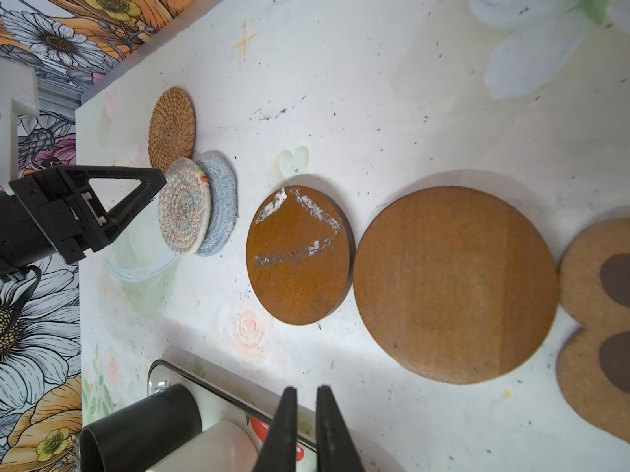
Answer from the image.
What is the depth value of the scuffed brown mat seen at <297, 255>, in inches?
Estimated at 8.6 inches.
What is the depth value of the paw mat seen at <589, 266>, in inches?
Estimated at 5.1 inches.
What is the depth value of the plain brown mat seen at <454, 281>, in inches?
Estimated at 6.2 inches.
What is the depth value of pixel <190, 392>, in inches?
Estimated at 12.4 inches.
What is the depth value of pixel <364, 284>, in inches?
Estimated at 7.3 inches.
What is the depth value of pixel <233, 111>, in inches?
Estimated at 11.0 inches.
